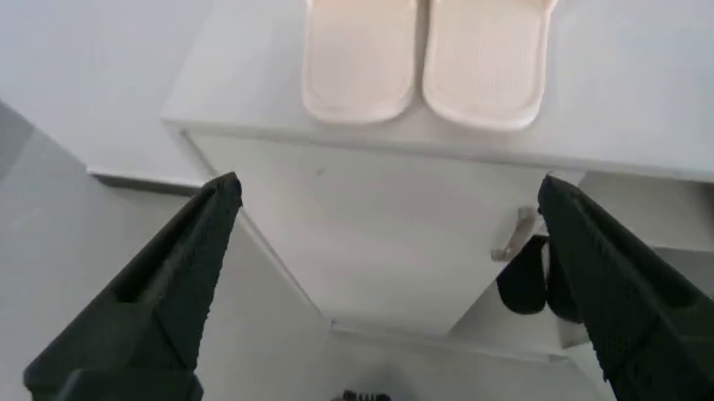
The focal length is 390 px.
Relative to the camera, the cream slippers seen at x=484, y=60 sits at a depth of 287 millimetres.
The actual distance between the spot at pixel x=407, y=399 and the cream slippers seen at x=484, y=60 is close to 795 millimetres.
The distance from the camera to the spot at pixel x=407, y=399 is 862 millimetres.
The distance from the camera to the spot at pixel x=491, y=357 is 872 millimetres.
